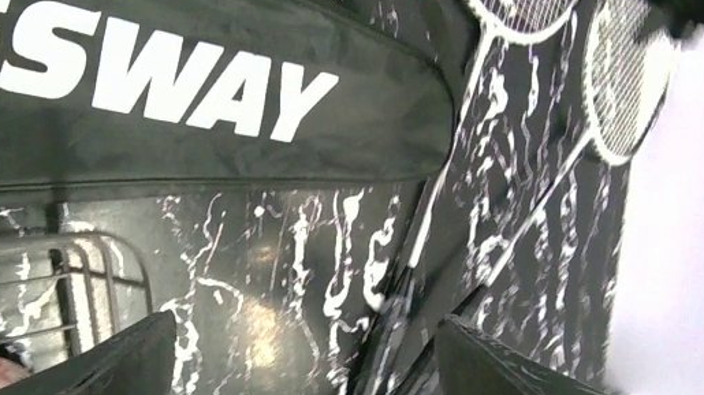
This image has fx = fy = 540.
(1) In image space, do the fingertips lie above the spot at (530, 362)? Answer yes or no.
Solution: Yes.
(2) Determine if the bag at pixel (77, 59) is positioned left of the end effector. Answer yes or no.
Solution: yes
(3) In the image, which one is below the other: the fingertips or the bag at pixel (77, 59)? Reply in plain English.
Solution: The fingertips appear below the bag at pixel (77, 59) in the image.
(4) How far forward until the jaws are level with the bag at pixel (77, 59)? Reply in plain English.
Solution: The axial distance from the jaws to the bag at pixel (77, 59) is 185 millimeters.
